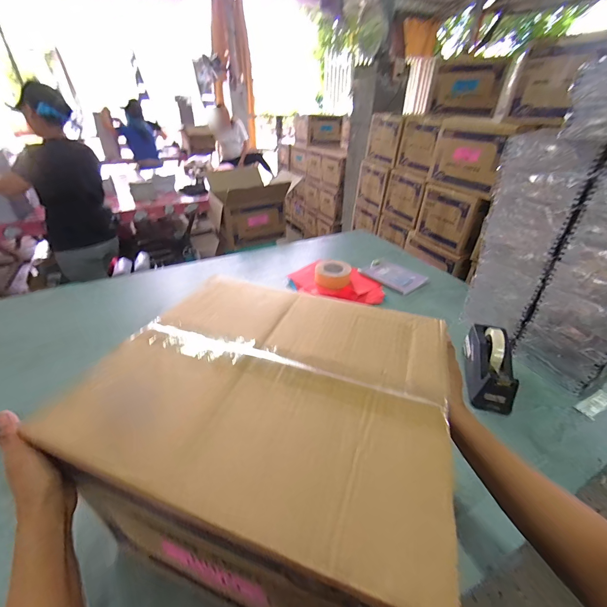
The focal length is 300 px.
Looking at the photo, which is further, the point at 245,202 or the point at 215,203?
the point at 215,203

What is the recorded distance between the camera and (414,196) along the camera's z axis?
6.549 feet

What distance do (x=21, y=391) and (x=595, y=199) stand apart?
4.535ft

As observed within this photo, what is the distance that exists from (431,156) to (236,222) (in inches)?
49.49

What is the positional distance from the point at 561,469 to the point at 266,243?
1913 mm

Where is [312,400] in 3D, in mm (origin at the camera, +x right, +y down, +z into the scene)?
(10, 104, 322)

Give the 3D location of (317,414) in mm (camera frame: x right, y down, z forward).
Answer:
(14, 114, 309)

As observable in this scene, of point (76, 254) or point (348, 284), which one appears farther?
point (76, 254)

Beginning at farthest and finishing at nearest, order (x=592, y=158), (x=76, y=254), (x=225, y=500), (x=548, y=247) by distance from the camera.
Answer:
(x=76, y=254) > (x=548, y=247) > (x=592, y=158) > (x=225, y=500)

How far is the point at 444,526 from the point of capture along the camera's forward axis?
0.230 metres

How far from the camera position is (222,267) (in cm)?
138.2

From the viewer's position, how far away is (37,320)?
36.81 inches

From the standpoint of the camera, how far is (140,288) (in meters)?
1.171

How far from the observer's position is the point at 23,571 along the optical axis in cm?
25.9

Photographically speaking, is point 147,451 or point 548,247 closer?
point 147,451

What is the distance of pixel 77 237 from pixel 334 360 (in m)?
1.880

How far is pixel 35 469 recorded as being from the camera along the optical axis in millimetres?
300

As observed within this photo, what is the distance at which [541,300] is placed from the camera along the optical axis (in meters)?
0.709

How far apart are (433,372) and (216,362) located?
264 millimetres

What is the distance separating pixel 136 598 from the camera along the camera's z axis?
0.403m

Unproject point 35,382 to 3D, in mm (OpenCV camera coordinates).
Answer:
(-732, 215, 819)

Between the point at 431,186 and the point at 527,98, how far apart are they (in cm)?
54.9

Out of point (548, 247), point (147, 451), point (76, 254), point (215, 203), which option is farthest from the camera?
point (215, 203)
